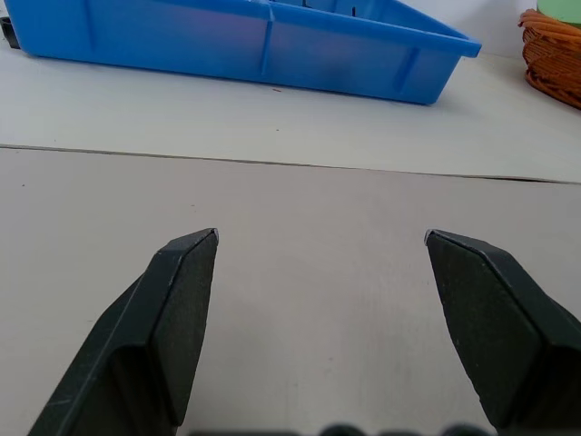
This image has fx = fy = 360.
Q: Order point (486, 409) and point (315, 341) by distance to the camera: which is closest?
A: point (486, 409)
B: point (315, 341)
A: A
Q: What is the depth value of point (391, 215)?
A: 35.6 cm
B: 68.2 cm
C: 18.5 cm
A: C
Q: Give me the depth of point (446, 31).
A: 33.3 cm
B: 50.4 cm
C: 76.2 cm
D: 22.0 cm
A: A
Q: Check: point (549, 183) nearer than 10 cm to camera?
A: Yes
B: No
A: B
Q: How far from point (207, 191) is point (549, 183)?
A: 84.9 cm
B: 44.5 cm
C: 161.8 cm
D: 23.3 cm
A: D
